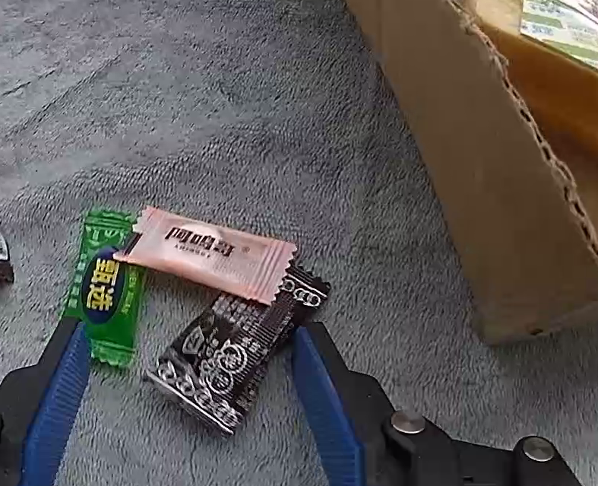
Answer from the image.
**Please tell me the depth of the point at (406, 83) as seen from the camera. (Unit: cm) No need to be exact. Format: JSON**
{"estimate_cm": 13}

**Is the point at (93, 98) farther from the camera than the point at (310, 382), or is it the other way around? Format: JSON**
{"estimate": "point at (93, 98)"}

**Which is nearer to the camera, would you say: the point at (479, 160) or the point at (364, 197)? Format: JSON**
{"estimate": "point at (479, 160)"}

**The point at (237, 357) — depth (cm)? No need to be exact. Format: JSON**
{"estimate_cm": 12}

